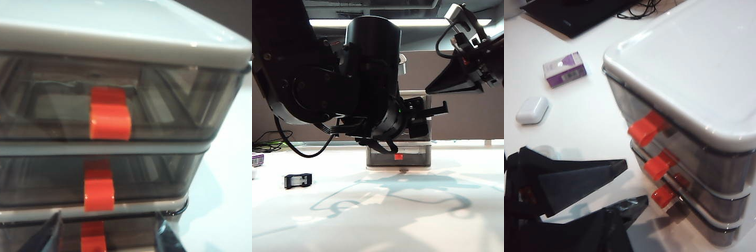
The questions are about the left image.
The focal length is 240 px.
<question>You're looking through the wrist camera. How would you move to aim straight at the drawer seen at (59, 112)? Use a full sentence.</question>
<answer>To point right at the drawer seen at (59, 112), I need to shift 2.3 centimetres to the left and 3.3 centimetres up.</answer>
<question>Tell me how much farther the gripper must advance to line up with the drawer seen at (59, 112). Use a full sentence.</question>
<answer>The gripper's remaining advance to be level with the drawer seen at (59, 112) is 3.1 centimetres.</answer>
